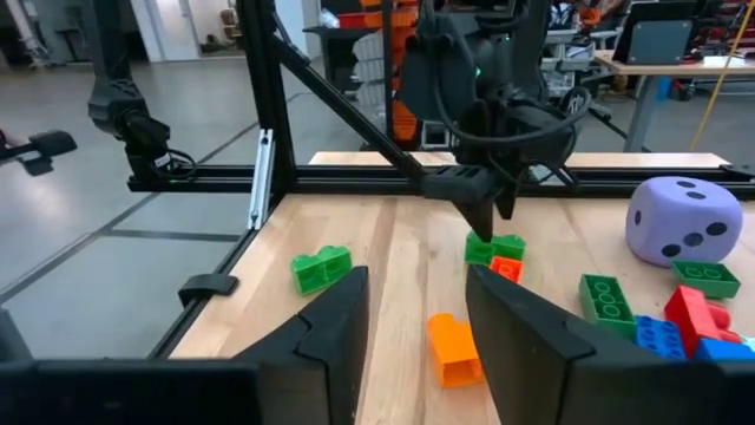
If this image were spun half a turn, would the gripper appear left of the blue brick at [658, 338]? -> no
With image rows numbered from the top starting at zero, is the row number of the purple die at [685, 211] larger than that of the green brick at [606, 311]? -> no
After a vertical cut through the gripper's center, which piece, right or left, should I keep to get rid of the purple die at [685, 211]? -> left
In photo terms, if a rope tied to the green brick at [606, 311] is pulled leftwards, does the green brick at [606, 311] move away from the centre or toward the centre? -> toward the centre
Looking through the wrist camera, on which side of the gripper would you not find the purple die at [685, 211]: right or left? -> left
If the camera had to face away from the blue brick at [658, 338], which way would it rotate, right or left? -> left
